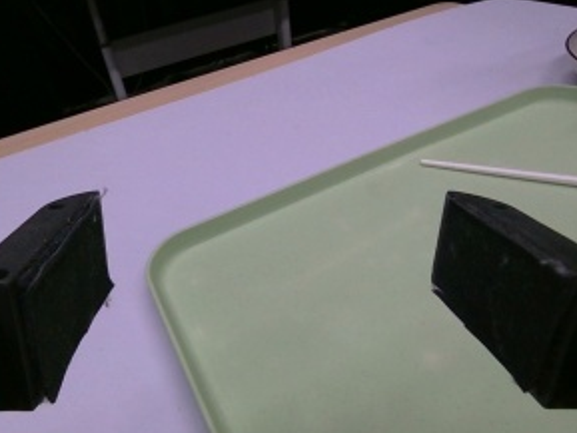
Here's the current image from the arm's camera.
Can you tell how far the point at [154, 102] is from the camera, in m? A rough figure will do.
0.56 metres.
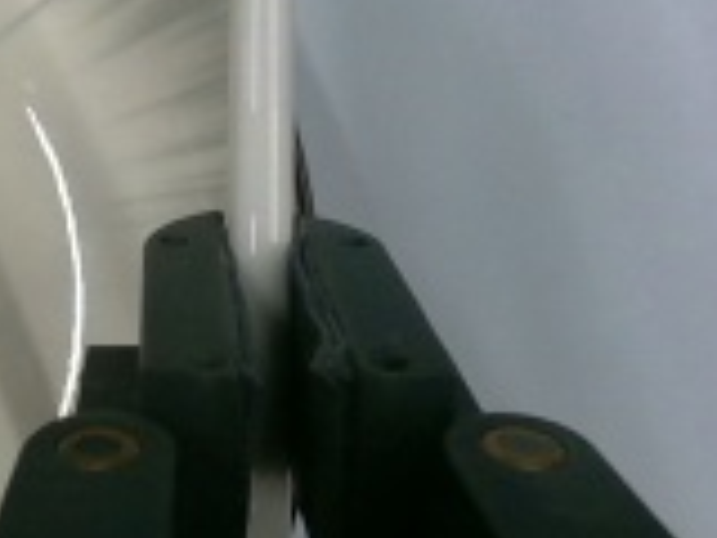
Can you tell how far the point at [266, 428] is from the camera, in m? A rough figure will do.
0.10 metres.
